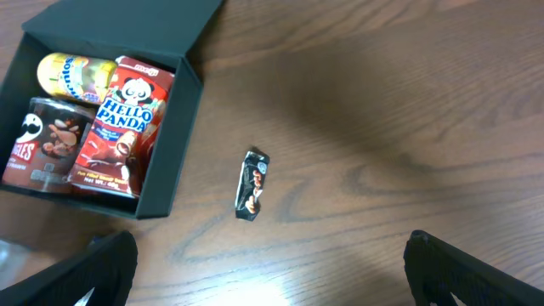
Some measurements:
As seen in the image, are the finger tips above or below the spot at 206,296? above
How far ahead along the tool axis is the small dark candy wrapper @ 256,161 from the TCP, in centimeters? 23.5
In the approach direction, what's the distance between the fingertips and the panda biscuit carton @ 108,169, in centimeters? 15.7
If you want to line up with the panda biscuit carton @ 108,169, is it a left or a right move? left
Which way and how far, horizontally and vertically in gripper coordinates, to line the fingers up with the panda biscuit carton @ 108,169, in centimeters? 15.4 to the left, 5.2 down
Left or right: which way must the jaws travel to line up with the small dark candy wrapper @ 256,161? left
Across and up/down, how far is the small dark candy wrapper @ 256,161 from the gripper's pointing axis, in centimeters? 1.8 to the left, 8.3 down
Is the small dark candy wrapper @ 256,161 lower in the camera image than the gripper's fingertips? no
